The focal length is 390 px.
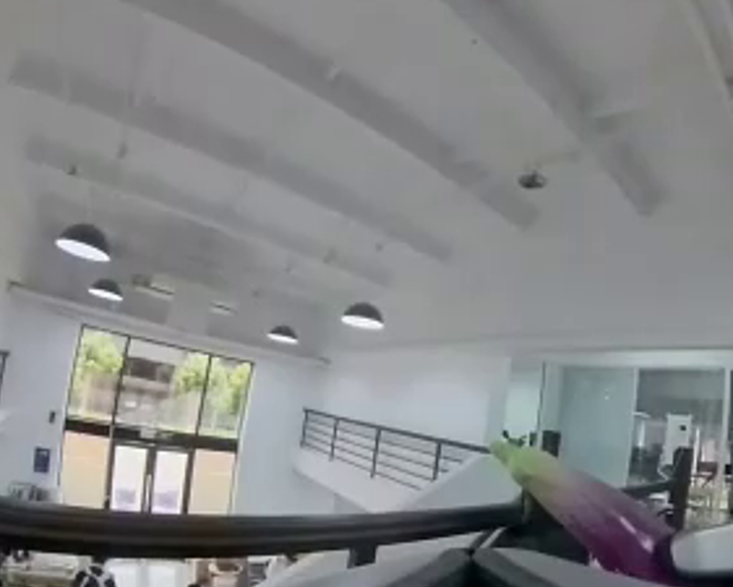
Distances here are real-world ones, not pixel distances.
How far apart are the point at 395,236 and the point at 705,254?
12.892 ft

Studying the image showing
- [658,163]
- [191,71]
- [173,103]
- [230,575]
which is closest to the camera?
[658,163]

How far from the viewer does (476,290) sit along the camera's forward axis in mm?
5357

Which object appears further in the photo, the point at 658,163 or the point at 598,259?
the point at 598,259

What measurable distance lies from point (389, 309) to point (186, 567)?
6.18 m

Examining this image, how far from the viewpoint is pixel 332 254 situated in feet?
21.75

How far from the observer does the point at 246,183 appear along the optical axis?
5.35m

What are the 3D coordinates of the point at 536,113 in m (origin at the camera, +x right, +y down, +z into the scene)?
(1.408, -1.643, 3.126)

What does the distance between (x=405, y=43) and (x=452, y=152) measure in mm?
1396

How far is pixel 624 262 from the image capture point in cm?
355.7

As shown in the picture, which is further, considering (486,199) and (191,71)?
(486,199)

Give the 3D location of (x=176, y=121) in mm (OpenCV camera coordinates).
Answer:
(-2245, -1986, 4438)

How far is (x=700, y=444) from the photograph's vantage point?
3419mm

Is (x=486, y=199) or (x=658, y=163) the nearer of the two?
(x=658, y=163)

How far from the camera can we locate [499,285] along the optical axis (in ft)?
16.52

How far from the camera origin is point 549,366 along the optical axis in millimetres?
5212

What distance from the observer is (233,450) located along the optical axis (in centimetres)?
761.8

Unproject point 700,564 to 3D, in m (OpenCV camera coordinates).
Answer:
(0.155, 0.132, 0.115)

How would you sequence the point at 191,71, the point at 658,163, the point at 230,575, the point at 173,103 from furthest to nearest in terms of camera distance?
the point at 230,575
the point at 173,103
the point at 191,71
the point at 658,163

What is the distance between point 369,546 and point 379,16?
337.4 centimetres

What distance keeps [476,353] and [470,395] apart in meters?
0.59

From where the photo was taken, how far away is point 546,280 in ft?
14.43

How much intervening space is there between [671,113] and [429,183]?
2769 mm
